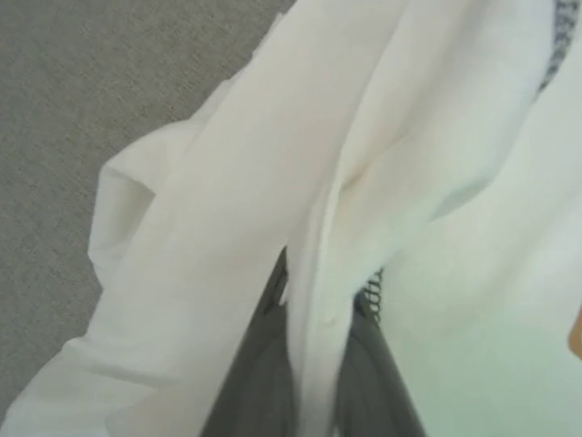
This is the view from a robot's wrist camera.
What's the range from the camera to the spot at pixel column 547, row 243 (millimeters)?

136 mm

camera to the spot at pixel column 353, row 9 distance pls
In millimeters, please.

154 mm

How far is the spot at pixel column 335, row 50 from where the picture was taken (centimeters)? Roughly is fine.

15 cm

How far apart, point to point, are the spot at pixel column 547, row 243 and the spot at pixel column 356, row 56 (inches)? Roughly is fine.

4 in

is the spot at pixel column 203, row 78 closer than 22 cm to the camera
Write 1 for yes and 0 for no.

1

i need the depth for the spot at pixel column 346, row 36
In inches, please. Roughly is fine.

6 in

